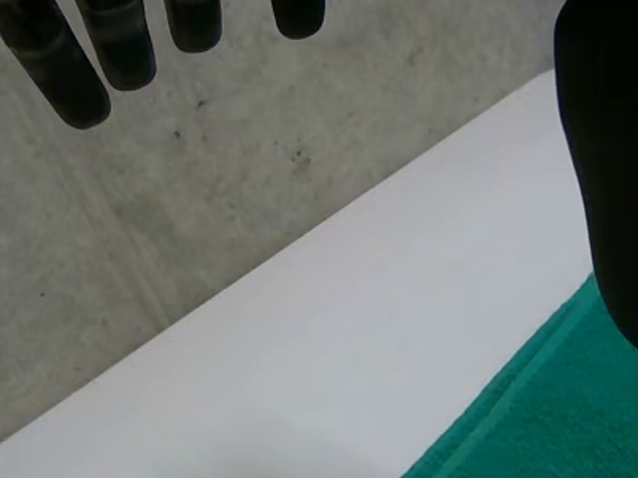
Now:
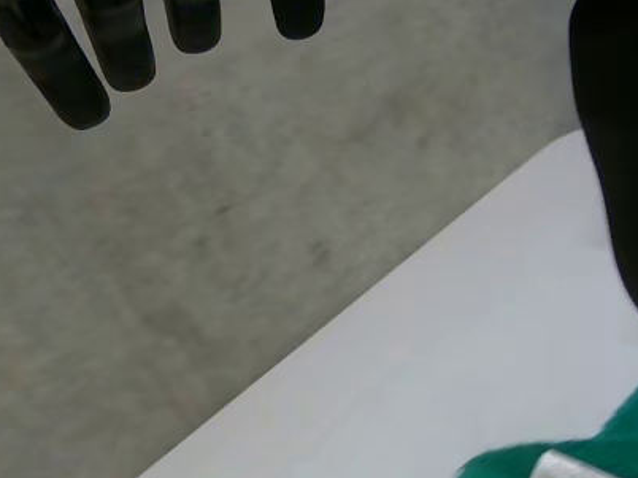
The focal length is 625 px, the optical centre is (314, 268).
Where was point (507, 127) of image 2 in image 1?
[496, 55]
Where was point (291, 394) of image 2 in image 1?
[266, 294]
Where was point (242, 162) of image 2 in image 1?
[224, 54]
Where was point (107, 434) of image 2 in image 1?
[69, 327]
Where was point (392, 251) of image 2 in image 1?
[375, 168]
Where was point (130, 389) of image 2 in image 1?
[96, 282]
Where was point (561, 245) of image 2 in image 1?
[550, 156]
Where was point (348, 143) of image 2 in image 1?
[335, 49]
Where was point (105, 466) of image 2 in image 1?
[66, 360]
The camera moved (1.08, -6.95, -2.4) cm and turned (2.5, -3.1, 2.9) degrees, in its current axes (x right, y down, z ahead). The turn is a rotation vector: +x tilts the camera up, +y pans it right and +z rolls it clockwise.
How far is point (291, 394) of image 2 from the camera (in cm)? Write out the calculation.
Same point in image 1: (266, 294)
Lens distortion: small
With the camera's turn undone = (266, 294) rotated by (-2.5, 3.1, -2.9) degrees = (302, 323)
Disparity in y = 323 - 394 = -71 px
Pixels from centre = 323 - 268 = 55 px
Depth = (focal length * move down - pixels from centre * move ahead) / disparity = (625 * (-6.95) - 55 * (-2.4)) / (-71) = (-4343.75 - (-132)) / (-71) = -4211.75 / (-71) = 59.3 cm
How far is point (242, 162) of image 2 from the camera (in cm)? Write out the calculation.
Same point in image 1: (224, 54)
Lens distortion: small
With the camera's turn undone = (224, 54) rotated by (-2.5, 3.1, -2.9) degrees = (249, 89)
Disparity in y = 89 - 162 = -73 px
Pixels from centre = 89 - 268 = -179 px
Depth = (focal length * move down - pixels from centre * move ahead) / disparity = (625 * (-6.95) - (-179) * (-2.4)) / (-73) = (-4343.75 - 429.6) / (-73) = -4773.35 / (-73) = 65.4 cm
